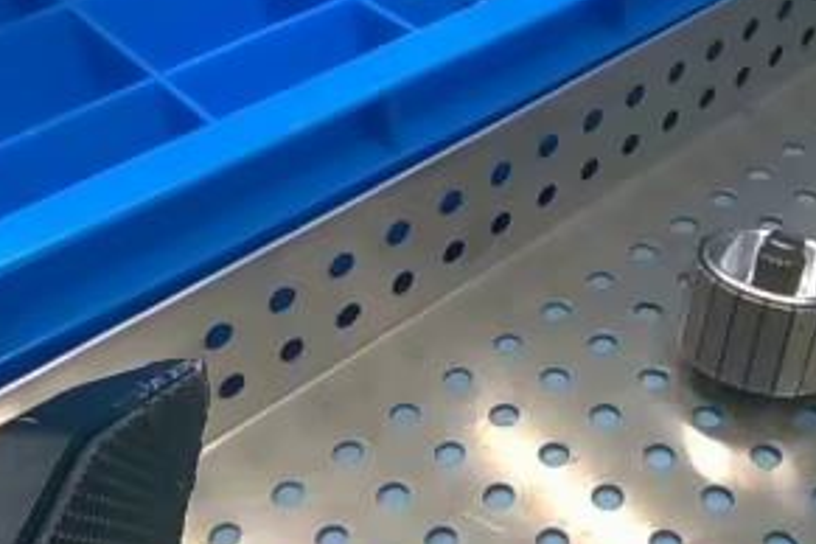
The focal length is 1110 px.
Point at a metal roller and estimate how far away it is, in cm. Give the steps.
Pixel: (778, 298)
Endpoints: (746, 391), (793, 236)
Size in the image = √((793 − 746)² + (391 − 236)²) = 162 px
Real size ≈ 3.6 cm
Distance from the camera = focal length × real size ÷ size in the image = 1110 × 3.6 ÷ 162 = 24.7 cm
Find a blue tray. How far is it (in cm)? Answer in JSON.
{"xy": [85, 127], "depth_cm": 27.8}
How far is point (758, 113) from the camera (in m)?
0.335
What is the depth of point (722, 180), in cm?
31.1
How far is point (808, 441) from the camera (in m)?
0.243
